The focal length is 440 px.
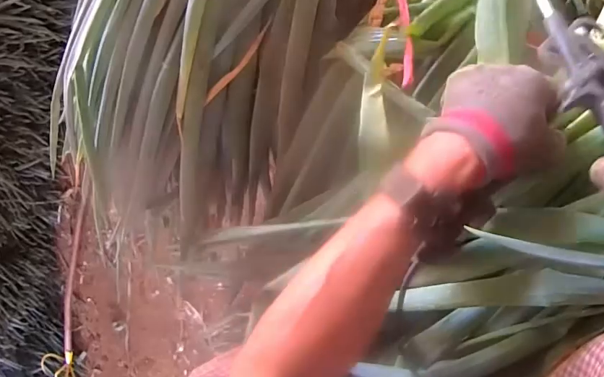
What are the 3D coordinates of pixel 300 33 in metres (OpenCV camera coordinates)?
(-0.006, -0.161, 0.449)

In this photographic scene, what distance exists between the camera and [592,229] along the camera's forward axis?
0.28 metres

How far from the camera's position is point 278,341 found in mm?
281

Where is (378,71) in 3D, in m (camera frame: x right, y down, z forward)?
(0.068, -0.105, 0.386)

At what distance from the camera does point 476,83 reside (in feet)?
0.98

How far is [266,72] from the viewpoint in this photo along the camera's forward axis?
0.47m

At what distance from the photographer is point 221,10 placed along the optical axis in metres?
0.43

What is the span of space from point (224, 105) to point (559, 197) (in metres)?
0.36

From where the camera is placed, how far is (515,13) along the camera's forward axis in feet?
1.27

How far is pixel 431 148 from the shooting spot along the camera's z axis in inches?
11.01

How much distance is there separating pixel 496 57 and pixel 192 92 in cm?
31.4

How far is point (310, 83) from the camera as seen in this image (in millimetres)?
472

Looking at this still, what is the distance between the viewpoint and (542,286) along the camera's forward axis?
0.943 ft

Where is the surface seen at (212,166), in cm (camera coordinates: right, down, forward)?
(-10.8, -2.3, 52.5)

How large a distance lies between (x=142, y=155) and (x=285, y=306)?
29.4 cm
